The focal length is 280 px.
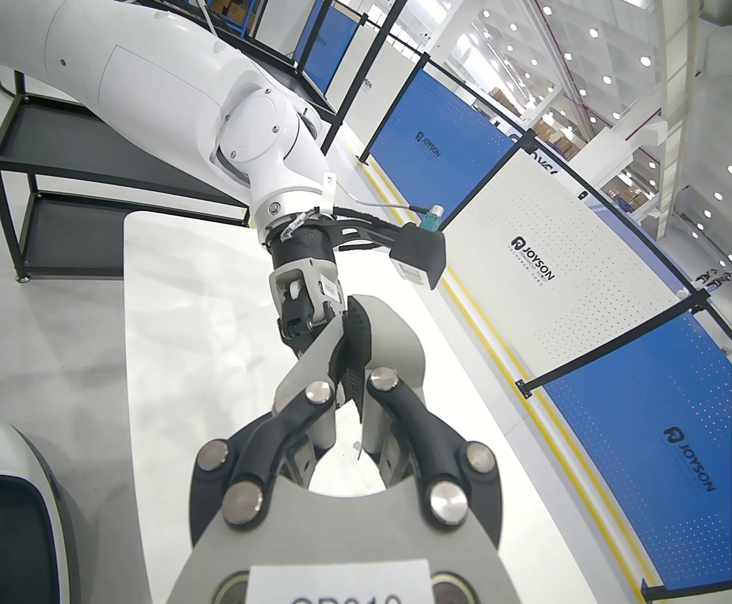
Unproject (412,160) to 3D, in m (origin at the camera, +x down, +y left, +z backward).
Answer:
(-0.998, -0.397, -2.054)

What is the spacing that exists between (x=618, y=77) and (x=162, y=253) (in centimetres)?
718.1

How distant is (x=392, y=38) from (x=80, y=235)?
2521 millimetres

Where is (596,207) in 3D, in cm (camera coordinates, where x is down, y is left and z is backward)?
(-47.5, -129.4, -144.4)

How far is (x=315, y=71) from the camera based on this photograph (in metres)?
2.541

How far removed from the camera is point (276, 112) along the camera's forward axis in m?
0.241

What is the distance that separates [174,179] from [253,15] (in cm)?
269.4

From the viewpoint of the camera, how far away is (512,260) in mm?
1659

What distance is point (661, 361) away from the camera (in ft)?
4.074

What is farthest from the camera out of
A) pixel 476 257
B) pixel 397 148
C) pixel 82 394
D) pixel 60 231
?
pixel 397 148

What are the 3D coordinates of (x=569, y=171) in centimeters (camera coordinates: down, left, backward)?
(-69.4, -119.5, -150.6)

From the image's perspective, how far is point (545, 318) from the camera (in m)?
1.559

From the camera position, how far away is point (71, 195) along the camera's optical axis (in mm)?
843

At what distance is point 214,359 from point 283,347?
90 millimetres

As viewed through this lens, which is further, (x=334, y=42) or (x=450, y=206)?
(x=334, y=42)

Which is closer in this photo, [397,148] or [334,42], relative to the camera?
[397,148]

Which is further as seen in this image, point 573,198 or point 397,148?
point 397,148

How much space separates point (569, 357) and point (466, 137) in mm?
1492

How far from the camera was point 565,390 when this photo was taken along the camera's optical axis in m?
1.530

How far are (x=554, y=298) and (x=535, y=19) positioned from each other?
240.58 inches

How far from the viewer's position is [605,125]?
4.994 m

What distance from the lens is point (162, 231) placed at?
0.394 m

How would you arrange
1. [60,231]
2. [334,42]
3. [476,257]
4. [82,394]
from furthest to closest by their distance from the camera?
[334,42] → [476,257] → [60,231] → [82,394]
